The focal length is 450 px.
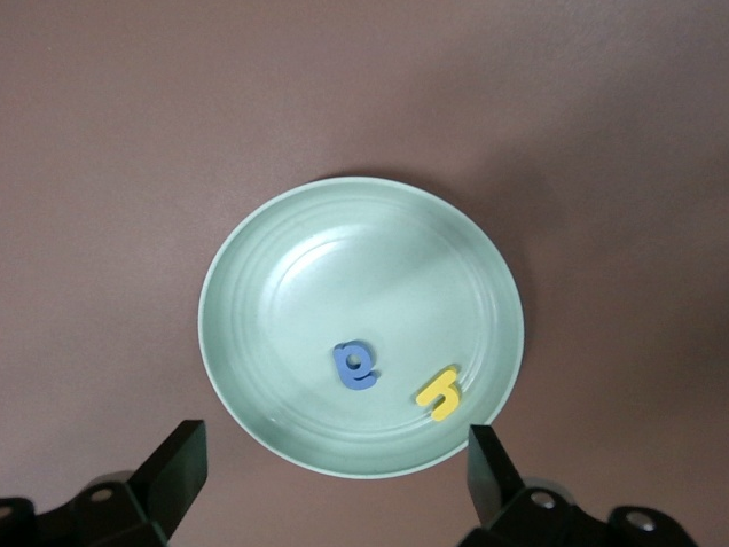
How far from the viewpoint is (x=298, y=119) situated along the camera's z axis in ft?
0.868

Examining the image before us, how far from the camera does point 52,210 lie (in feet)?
0.949

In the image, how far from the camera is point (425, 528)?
0.339 m

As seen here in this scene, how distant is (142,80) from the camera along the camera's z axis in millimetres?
264

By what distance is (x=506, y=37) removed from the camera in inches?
9.66

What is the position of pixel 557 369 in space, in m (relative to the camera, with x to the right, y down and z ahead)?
(0.130, 0.065, 0.297)

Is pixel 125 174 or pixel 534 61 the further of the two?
pixel 125 174

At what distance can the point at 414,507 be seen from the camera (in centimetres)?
33.4

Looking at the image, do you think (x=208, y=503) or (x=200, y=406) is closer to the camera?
(x=200, y=406)

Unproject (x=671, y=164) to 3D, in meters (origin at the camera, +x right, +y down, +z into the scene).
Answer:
(0.180, -0.064, 0.258)

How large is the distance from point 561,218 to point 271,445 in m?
0.237

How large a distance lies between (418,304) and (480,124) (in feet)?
0.377

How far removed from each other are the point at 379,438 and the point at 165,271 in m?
0.186

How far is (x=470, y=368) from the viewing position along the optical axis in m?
0.291

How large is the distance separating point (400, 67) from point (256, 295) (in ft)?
0.539

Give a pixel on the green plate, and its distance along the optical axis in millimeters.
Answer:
(282, 260), 283 millimeters

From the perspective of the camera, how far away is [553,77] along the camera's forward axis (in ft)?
0.818

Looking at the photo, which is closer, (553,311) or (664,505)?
(553,311)
